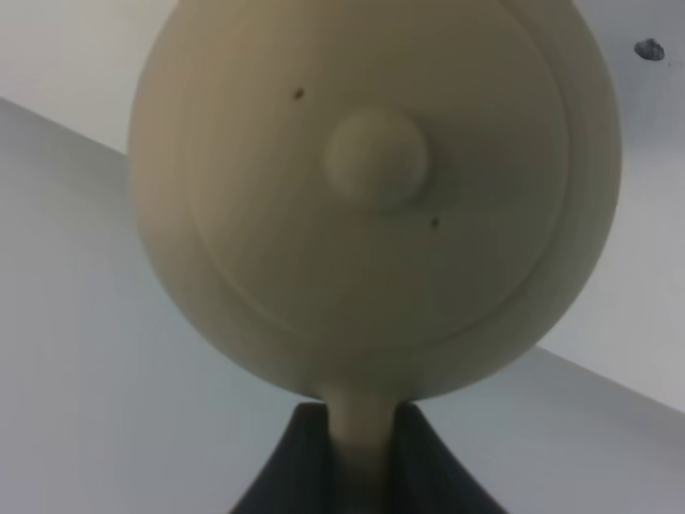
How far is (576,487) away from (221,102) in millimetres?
374

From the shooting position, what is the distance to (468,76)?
0.102 metres

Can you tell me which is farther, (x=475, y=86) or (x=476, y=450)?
(x=476, y=450)

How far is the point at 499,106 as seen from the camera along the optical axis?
104mm

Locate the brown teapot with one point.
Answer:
(375, 182)

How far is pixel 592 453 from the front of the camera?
1.334 feet

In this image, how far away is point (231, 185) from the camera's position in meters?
0.104

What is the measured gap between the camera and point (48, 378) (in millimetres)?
357

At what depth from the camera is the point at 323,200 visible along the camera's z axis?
0.339 ft

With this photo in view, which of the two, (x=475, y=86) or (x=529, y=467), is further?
(x=529, y=467)

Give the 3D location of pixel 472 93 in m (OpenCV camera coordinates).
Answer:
(0.020, -0.025, 0.103)

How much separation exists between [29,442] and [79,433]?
0.083 feet

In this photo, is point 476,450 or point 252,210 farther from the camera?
point 476,450

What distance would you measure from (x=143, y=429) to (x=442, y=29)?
0.320 m

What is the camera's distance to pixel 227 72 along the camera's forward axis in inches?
4.09

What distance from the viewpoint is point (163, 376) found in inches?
14.64

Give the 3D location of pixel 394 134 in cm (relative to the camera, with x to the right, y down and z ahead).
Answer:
(0.8, -1.9, 10.0)
